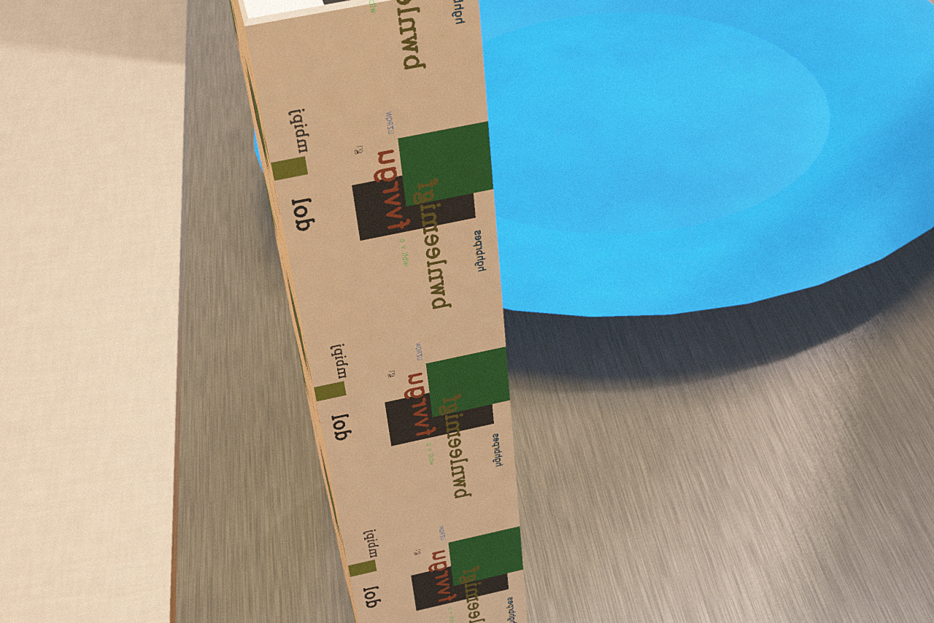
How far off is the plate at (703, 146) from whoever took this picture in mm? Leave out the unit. 515
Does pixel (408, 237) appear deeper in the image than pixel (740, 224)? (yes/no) no
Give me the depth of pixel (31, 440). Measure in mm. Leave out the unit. 1778
